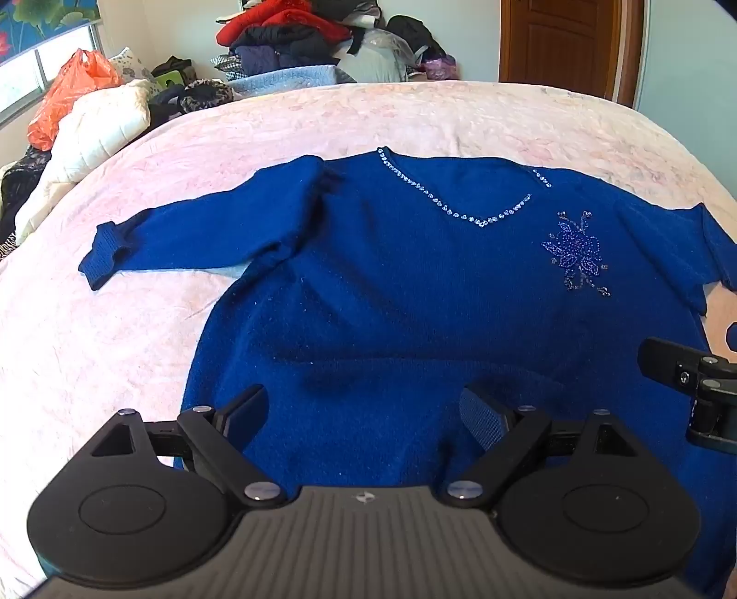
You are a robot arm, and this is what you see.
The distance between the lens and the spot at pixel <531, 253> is twenty-six centimetres.
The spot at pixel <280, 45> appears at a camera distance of one hundred thirty centimetres.
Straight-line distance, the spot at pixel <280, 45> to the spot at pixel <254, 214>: one hundred fifty-seven centimetres.
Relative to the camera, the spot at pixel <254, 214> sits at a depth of thirty-one centimetres.
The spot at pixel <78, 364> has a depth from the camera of twenty-three centimetres.
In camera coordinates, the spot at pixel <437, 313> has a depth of twenty-two centimetres.
